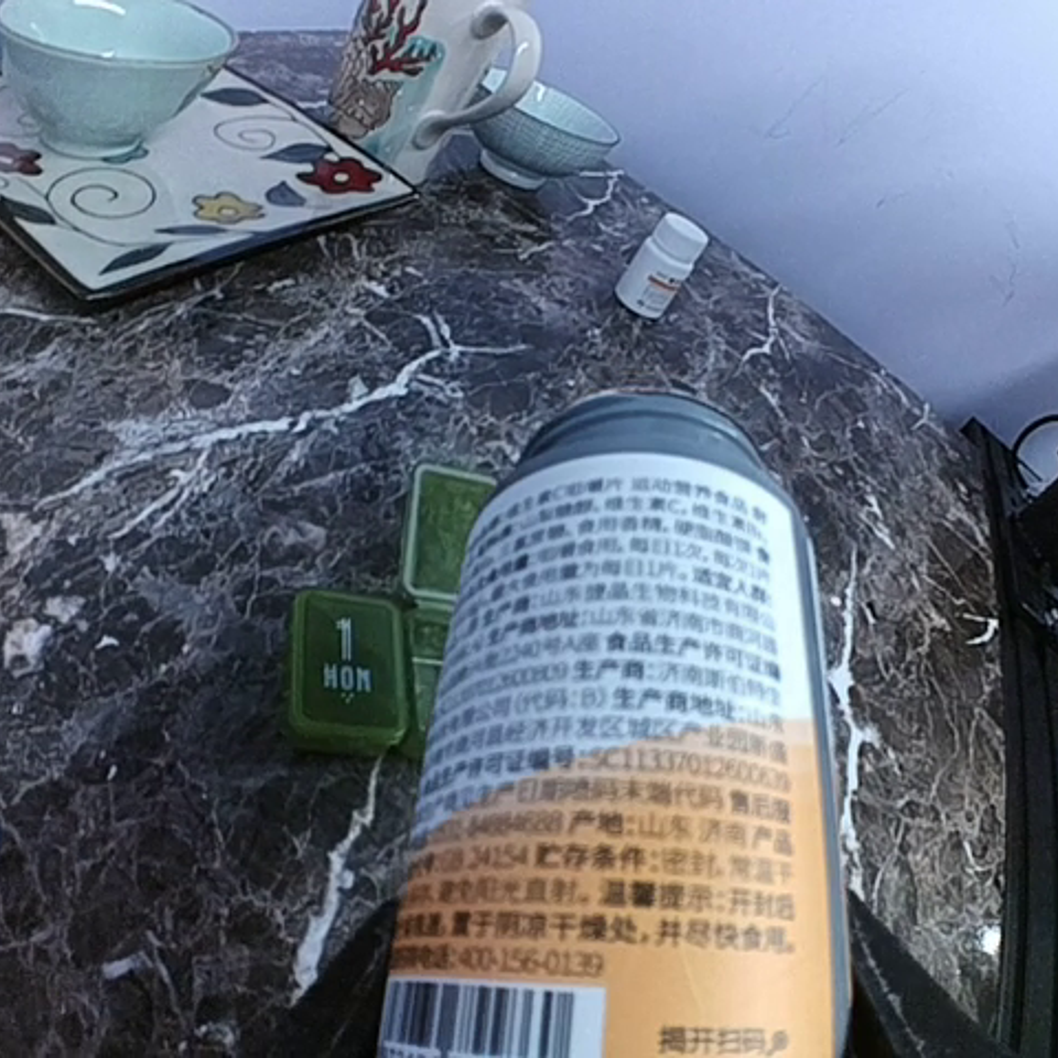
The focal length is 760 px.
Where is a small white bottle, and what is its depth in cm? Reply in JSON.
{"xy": [671, 252], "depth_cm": 40.6}
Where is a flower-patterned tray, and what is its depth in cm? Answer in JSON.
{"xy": [239, 177], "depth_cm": 31.0}
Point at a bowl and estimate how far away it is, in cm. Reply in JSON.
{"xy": [547, 137], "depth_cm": 42.7}
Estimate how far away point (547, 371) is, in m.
0.344
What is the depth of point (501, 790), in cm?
6.8
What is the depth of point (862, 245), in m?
0.649
